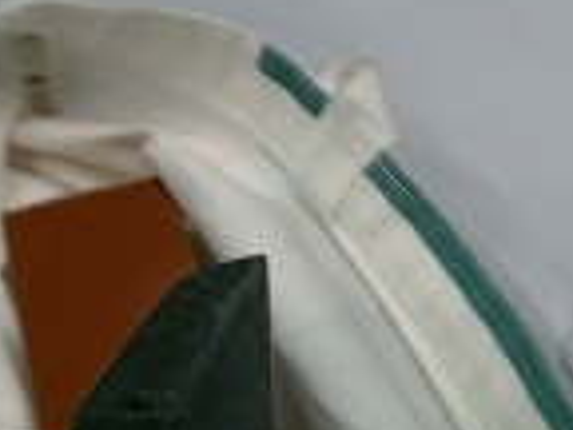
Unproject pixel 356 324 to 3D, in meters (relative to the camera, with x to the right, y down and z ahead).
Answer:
(0.018, 0.027, 0.215)

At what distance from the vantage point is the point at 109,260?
0.809ft

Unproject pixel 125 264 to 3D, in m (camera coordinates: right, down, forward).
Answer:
(-0.042, 0.014, 0.245)

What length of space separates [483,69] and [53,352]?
24.5cm

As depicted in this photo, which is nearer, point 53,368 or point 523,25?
point 53,368

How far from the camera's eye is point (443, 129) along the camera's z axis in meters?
0.363

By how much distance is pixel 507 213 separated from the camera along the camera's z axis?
325 millimetres

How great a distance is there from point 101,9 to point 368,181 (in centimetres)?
10.1

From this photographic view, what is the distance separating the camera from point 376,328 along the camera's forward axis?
0.228 meters

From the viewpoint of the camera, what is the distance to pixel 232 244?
0.777 feet

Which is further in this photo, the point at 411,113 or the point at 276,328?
the point at 411,113

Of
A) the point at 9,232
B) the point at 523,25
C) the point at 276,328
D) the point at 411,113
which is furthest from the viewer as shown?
the point at 523,25

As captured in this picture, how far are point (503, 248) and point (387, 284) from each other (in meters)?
0.073

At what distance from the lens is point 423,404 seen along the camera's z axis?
23.0 centimetres

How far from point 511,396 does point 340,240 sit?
0.248 feet

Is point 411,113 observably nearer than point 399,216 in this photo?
No

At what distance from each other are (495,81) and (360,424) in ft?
0.765

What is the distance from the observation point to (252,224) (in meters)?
0.239

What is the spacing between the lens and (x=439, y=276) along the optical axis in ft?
0.811

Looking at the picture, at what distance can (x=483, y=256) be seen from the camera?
12.16 inches

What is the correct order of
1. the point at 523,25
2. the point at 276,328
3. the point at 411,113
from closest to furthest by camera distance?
the point at 276,328
the point at 411,113
the point at 523,25

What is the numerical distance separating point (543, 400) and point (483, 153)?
0.521 feet

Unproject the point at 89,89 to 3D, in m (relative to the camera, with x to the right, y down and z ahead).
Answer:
(-0.063, -0.041, 0.302)
